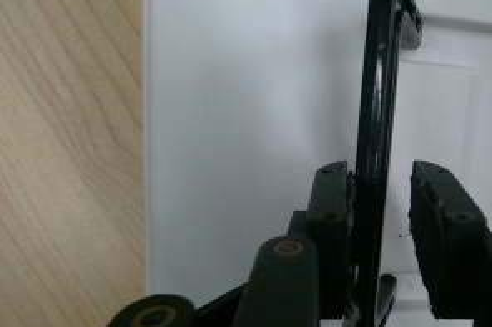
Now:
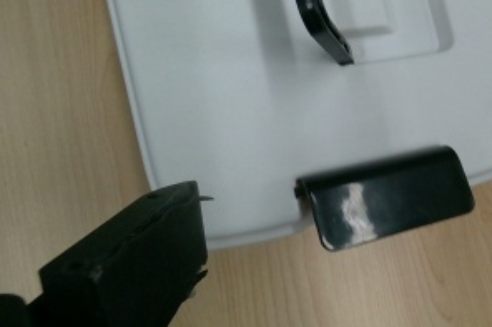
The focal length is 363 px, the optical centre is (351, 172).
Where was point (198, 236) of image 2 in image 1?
on the gripper
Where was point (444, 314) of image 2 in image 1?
out of view
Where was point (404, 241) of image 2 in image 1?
out of view
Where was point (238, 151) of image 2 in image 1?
out of view
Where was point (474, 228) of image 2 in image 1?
out of view
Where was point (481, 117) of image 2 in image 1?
out of view
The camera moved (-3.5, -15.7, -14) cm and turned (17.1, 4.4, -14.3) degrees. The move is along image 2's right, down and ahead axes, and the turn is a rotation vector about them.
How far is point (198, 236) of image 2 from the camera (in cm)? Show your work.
In image 1: it moves with the camera, so can't triangulate
Estimated depth ≈ 8.5 cm
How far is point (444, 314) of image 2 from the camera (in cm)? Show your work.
In image 1: out of view, so can't triangulate
Estimated depth ≈ 31.1 cm
